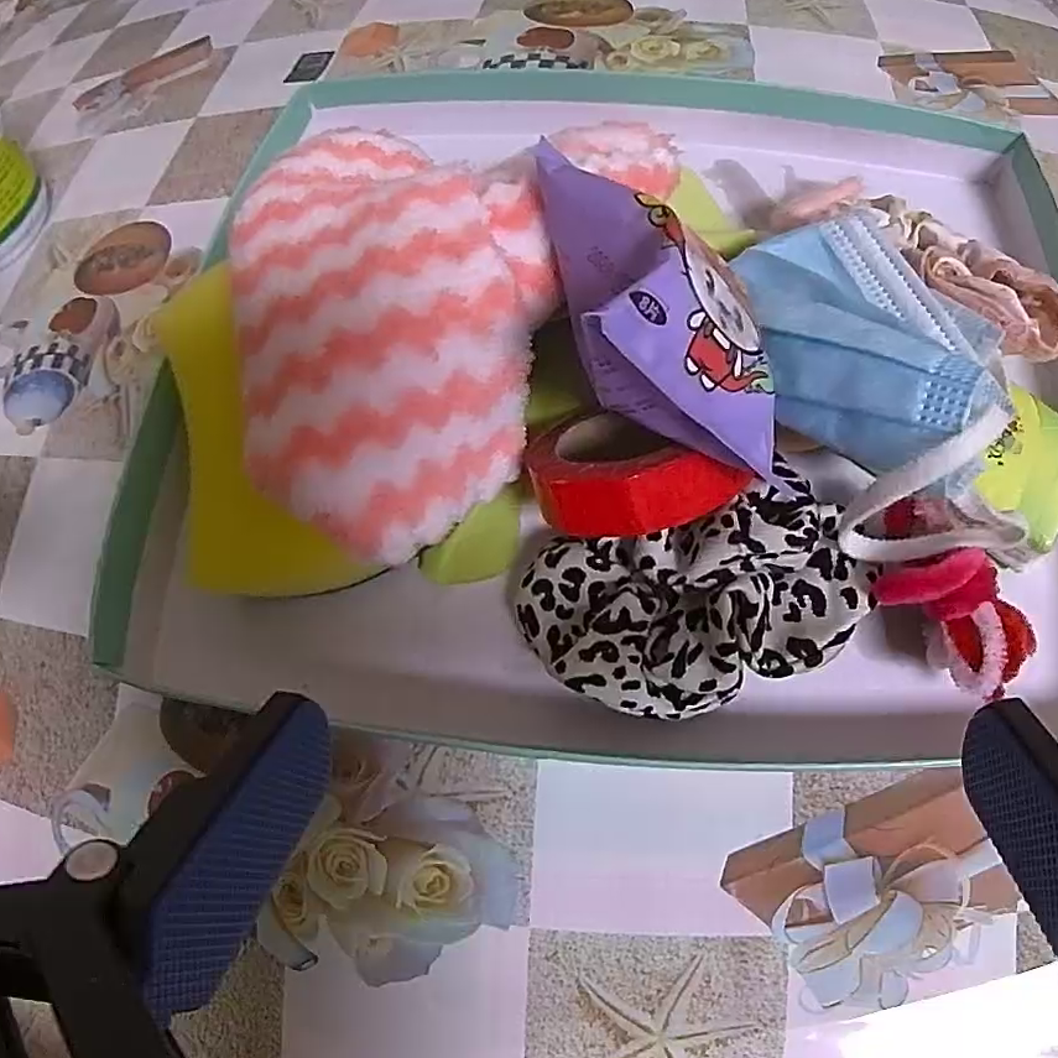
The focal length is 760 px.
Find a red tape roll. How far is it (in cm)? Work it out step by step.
Position in the image: (627, 484)
Endpoints: (527, 474), (752, 474)
Apparent size = 752 - 527 = 225 px
Actual size ≈ 5.3 cm
Distance from the camera = focal length × actual size / apparent size = 760 × 5.3 / 225 = 17.9 cm
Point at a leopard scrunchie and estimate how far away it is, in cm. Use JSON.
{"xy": [689, 608], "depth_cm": 17.8}
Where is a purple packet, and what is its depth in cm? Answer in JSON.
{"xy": [689, 348], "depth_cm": 14.7}
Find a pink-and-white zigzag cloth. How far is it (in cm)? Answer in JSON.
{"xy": [380, 373], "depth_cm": 15.7}
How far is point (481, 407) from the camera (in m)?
0.172
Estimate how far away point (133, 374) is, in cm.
23.0
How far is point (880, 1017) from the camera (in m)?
0.156
